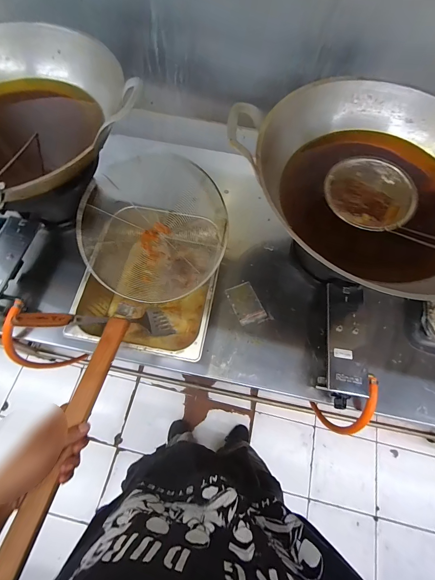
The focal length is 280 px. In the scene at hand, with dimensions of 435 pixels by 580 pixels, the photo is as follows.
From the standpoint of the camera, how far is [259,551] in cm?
27.8

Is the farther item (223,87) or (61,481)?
(223,87)

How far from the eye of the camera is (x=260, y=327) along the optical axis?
699mm

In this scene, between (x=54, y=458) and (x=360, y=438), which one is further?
(x=360, y=438)

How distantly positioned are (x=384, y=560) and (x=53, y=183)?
1.839 m

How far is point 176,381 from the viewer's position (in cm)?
145.4

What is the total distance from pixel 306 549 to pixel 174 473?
0.774ft

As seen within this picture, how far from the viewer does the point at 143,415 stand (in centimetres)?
140.3

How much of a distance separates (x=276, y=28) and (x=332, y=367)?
0.836m

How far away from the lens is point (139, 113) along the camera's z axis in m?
1.035

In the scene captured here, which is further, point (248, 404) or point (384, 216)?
point (248, 404)

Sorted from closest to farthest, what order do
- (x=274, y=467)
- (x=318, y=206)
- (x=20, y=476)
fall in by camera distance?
1. (x=20, y=476)
2. (x=318, y=206)
3. (x=274, y=467)

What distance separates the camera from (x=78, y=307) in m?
0.554

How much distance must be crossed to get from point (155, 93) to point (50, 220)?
1.927 feet

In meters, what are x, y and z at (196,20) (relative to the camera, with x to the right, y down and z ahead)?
(-0.054, -0.700, 0.739)

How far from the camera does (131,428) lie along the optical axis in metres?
1.374

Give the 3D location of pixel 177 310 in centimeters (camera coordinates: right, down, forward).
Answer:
(-9.7, 4.9, 68.1)

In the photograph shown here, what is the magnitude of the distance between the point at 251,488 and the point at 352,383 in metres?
0.280

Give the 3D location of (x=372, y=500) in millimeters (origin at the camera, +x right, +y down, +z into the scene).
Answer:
(706, 964, 1291)

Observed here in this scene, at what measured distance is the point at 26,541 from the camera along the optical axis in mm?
322

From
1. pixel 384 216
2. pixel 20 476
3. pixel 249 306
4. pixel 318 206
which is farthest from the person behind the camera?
pixel 249 306

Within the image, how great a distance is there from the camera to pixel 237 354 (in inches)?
26.39

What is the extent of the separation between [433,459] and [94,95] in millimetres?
1973
